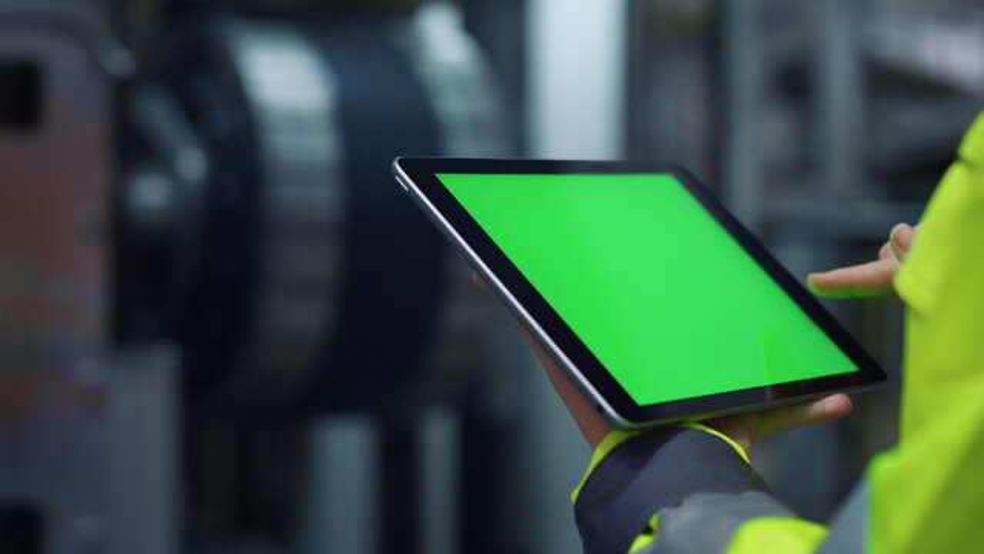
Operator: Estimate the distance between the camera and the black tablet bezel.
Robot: 1017 millimeters, roughly.
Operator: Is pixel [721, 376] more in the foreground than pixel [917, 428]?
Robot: no
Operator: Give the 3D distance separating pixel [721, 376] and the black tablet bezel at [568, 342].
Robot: ~109 millimeters
